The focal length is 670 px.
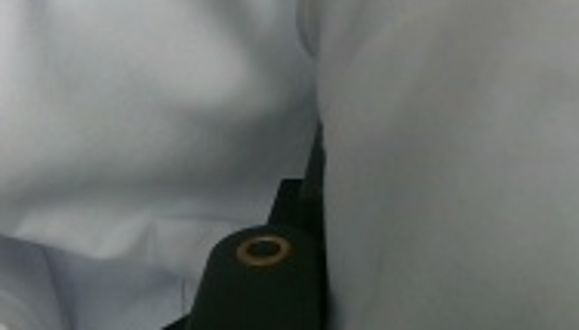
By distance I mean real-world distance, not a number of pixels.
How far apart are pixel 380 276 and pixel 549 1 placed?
0.112ft

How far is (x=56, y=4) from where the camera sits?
10.5 centimetres

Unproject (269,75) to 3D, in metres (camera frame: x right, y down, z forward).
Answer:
(-0.003, -0.015, 0.114)

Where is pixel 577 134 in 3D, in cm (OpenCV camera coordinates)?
(2.7, -0.3, 5.9)

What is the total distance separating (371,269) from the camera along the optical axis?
0.243 feet

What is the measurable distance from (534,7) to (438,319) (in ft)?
0.109

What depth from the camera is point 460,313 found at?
6.2 centimetres

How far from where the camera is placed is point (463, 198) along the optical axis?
6.5 centimetres

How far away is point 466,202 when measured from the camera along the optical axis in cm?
6.4

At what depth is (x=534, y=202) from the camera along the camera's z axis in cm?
5.9

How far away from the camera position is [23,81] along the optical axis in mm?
105

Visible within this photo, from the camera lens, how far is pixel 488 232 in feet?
0.203

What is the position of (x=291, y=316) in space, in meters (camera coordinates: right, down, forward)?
(0.001, 0.016, 0.073)

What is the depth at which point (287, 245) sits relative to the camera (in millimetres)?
85
